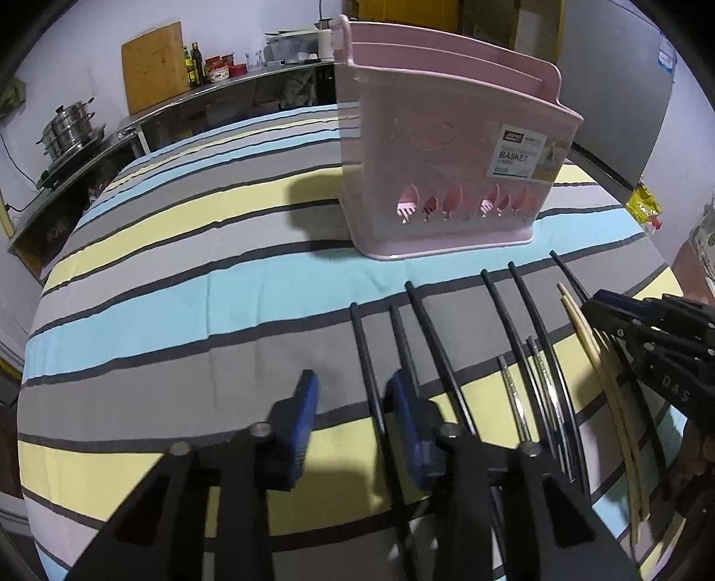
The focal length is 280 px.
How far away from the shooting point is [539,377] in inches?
4.69

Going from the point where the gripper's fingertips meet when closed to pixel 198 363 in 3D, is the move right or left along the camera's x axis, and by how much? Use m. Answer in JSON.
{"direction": "left", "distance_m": 0.080}

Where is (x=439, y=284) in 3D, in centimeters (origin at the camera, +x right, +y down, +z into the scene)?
(4.9, -1.3, 15.1)

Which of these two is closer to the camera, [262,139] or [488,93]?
[488,93]

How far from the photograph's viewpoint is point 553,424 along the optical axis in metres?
0.104

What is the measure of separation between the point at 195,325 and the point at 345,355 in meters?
0.086

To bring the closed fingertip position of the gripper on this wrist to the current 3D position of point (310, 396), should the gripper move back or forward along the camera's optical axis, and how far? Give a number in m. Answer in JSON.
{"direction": "back", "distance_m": 0.030}

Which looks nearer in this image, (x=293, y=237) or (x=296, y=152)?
(x=293, y=237)

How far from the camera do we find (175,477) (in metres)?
0.050

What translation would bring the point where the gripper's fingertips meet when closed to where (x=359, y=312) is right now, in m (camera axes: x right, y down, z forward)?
(0.003, -0.032, 0.010)

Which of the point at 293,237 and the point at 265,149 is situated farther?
the point at 265,149

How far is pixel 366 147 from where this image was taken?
112 mm

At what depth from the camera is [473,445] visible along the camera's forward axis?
0.065 metres

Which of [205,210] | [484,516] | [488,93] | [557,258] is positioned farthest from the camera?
[205,210]

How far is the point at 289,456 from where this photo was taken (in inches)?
2.62

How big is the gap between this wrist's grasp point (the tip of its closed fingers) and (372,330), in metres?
0.025

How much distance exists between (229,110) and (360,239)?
56.08 inches

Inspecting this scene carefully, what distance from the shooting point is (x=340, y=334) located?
0.441 feet

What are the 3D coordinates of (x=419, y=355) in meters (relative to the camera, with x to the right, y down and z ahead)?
(0.031, 0.023, 0.128)

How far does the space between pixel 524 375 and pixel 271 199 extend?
0.209 meters

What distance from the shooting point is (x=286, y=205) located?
19.2cm

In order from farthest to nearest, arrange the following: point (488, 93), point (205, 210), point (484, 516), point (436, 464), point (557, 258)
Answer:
point (205, 210), point (557, 258), point (488, 93), point (436, 464), point (484, 516)

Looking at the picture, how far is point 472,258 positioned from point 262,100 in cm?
154.2

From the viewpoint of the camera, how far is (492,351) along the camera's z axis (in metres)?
0.128

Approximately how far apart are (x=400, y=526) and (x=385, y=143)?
0.539 ft

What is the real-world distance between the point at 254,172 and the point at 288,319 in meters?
0.168

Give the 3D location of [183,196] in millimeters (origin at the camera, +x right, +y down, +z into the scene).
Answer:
(-161, -104, 208)
